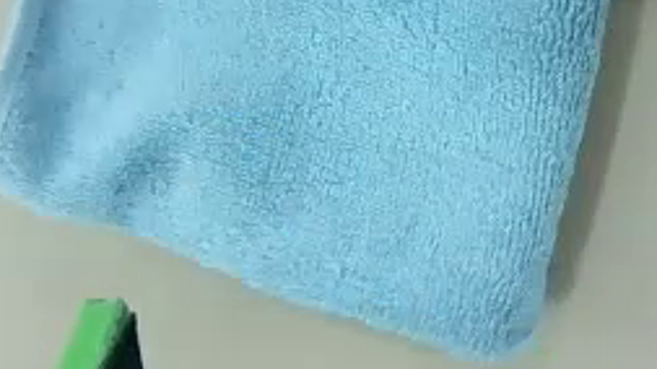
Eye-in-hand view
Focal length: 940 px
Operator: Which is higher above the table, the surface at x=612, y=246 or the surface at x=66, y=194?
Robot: The surface at x=66, y=194 is higher.
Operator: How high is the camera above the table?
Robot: The camera is at 8.6 inches.
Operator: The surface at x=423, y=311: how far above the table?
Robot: It's 0.7 inches up.
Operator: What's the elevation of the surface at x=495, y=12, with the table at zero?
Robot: Its height is 0.7 inches.
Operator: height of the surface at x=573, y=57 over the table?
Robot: Its height is 0.7 inches.
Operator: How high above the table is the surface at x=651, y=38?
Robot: Its height is 0.0 inches.
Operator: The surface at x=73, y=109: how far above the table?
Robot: Its height is 0.7 inches.
